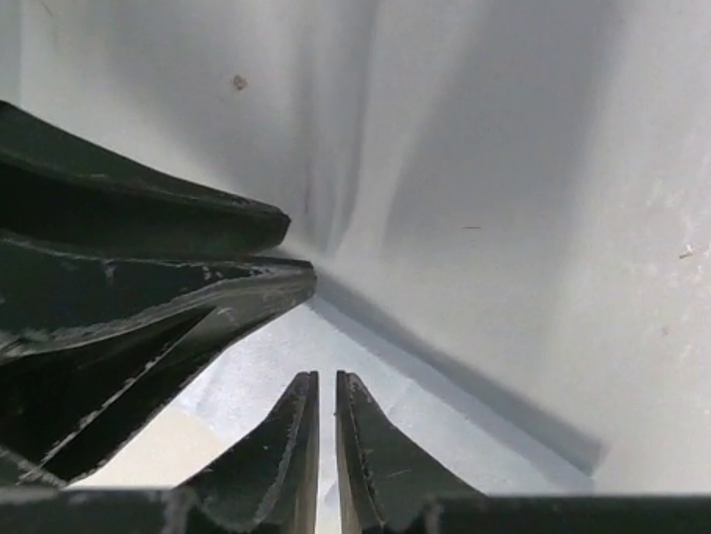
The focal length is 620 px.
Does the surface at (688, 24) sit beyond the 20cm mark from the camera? no
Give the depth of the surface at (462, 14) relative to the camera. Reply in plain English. 14.7cm from the camera.
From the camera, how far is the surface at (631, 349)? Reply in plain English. 15.1cm or so.
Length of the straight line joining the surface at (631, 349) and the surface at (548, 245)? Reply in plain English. ~3.3cm
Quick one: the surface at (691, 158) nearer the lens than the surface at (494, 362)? yes
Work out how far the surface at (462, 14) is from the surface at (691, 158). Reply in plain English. 6.0cm or so.
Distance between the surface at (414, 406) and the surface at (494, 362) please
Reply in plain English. Just about 2.7cm.
